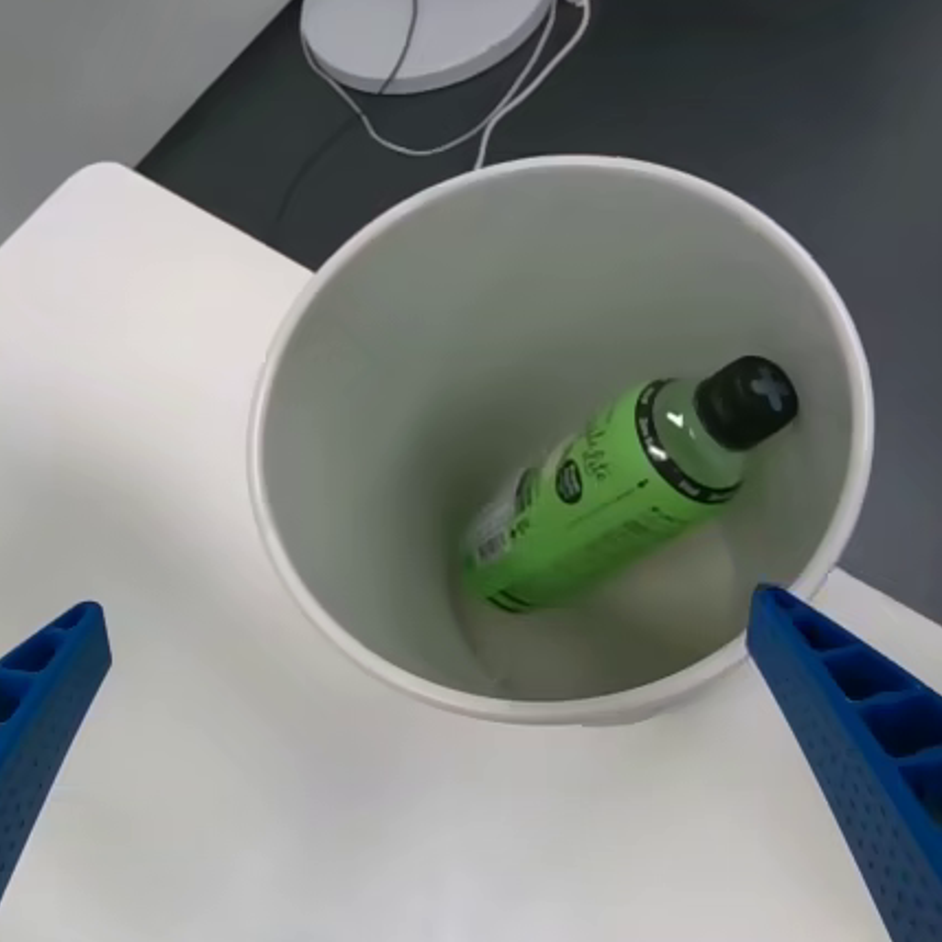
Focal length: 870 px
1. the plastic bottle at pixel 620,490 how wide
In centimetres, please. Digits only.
5.8
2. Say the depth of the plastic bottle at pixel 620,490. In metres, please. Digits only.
0.343
